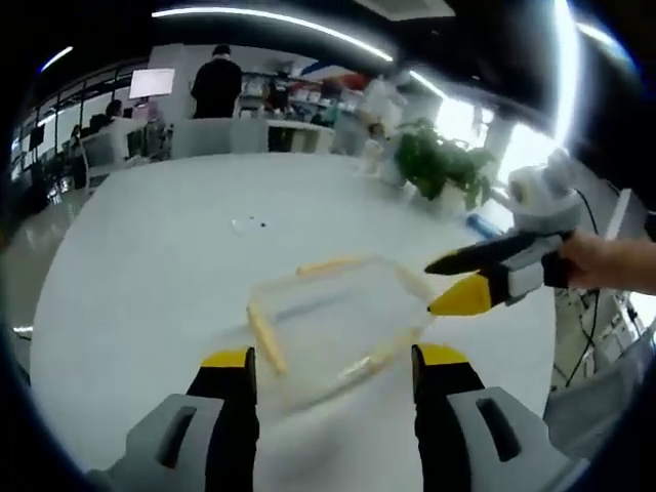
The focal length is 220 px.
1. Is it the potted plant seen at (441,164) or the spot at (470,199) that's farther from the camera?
Probably the spot at (470,199).
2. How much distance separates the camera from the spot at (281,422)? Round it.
14 cm.
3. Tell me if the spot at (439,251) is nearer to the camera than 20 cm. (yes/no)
No
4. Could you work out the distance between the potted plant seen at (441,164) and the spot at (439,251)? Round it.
Approximately 30 cm.
